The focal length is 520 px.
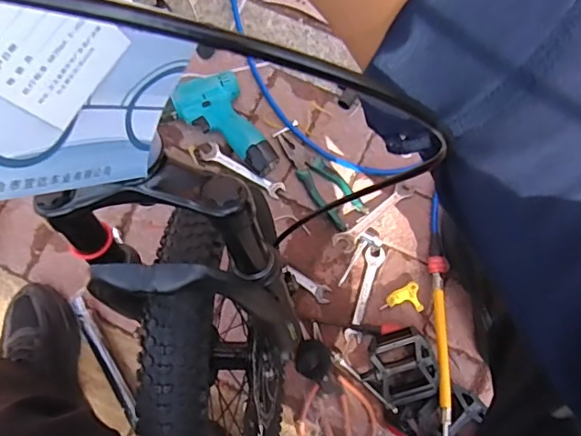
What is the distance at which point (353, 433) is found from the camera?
29.94 inches

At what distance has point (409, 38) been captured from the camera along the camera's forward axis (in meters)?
0.178

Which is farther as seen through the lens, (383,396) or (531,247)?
(383,396)

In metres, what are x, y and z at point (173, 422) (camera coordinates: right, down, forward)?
(-0.088, 0.154, 0.390)

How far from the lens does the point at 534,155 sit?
0.185 metres

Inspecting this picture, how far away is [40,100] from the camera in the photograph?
9.13 inches

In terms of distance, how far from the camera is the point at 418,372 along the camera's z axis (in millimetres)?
755

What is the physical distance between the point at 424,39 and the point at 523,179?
0.063m

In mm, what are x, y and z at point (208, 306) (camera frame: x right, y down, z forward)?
(-67, 72, 422)

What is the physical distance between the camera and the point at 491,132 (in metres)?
0.187

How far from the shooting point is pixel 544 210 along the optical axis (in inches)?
7.51

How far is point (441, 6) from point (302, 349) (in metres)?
0.672

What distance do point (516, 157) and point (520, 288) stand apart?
5.5 cm

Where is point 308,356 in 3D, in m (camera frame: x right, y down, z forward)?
(0.027, 0.207, 0.776)

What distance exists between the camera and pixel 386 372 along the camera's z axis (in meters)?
0.745

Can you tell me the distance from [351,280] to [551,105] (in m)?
0.654

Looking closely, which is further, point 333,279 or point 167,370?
point 333,279

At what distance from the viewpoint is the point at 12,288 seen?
835 millimetres

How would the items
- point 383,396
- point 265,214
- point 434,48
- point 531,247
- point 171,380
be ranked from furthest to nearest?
point 383,396 > point 265,214 > point 171,380 > point 531,247 > point 434,48

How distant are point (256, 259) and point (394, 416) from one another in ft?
1.553

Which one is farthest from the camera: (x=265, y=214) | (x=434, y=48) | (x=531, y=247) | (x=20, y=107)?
(x=265, y=214)

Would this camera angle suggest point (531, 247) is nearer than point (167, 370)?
Yes

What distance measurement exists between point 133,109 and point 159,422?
23.6 cm
